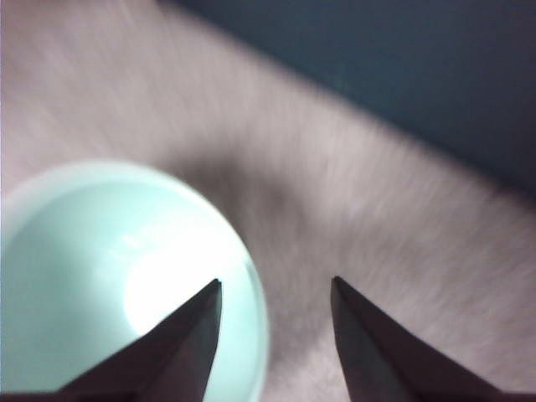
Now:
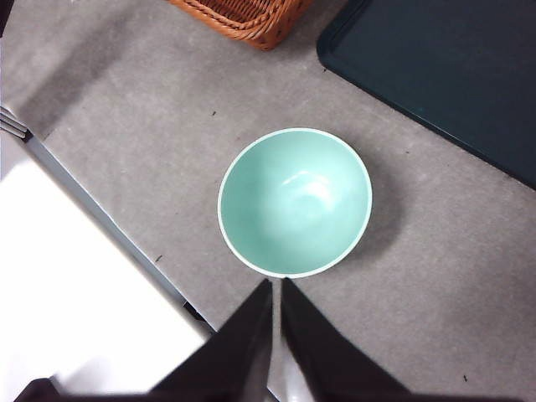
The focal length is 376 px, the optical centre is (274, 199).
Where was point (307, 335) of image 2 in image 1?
on the gripper
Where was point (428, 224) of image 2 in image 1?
[377, 294]
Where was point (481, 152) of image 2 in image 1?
[455, 155]
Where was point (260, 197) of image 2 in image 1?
[76, 286]
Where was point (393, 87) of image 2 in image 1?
[286, 39]
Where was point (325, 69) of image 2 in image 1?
[161, 13]
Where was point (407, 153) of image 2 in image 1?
[326, 166]
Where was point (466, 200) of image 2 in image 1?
[435, 244]
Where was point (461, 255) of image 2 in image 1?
[437, 346]
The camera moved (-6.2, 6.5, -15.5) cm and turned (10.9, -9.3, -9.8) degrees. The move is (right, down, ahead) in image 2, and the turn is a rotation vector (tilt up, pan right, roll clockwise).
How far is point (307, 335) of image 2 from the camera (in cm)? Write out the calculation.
Match in image 1: it moves with the camera, so can't triangulate
Depth ≈ 8.5 cm
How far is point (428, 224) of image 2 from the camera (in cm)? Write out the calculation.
Match in image 1: (377, 294)
Lens distortion: small
With the camera's turn undone = (377, 294) rotated by (-10.9, 9.3, 9.8) degrees = (430, 408)
Parallax in y = 408 − 224 = 184 px
Pixels from centre = 408 − 199 = 209 px
Depth = (focal length × move down − pixels from centre × move ahead) ÷ parallax = (376 × 6.5 − 209 × (-15.5)) ÷ 184 = (2444 − (-3239.5)) ÷ 184 = 5683.5 ÷ 184 = 30.9 cm
